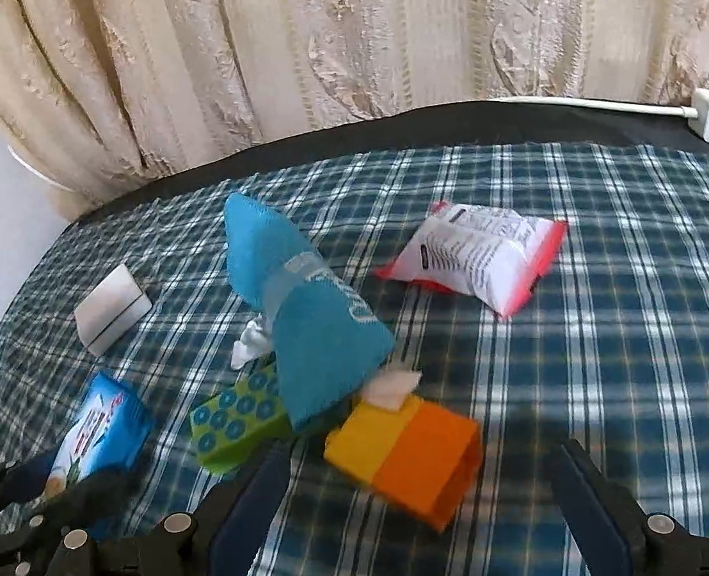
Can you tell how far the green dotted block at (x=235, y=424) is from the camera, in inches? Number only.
6.0
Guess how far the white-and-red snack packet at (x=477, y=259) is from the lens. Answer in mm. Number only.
161
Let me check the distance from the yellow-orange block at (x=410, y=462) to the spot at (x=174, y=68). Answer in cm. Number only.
43.3
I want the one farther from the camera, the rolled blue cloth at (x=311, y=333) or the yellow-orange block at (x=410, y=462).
rolled blue cloth
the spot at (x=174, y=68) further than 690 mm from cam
No.
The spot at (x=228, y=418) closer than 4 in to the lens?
No.
